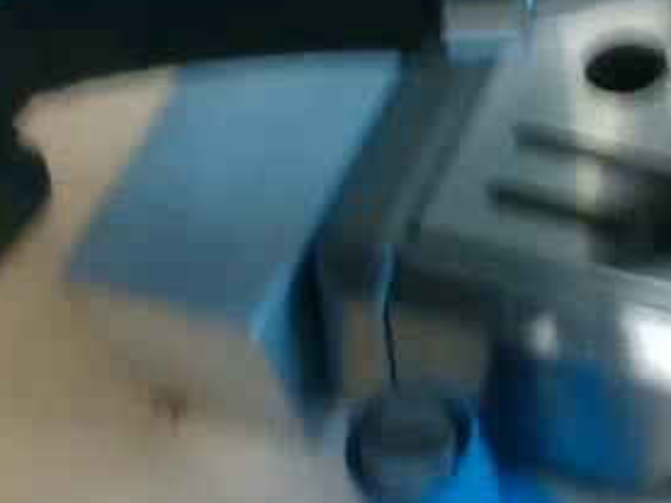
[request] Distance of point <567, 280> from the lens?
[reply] I'd estimate 29.9 centimeters.
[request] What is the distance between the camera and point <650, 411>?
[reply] Around 29.0 centimeters.
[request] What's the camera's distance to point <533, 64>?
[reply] About 33.7 centimeters from the camera.
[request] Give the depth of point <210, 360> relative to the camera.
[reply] Looks like 33.4 centimeters.
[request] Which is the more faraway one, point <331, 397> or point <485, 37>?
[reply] Point <331, 397> is more distant.
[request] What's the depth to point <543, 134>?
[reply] Around 32.2 centimeters.
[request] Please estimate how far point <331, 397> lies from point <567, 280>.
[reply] roughly 7.6 centimeters
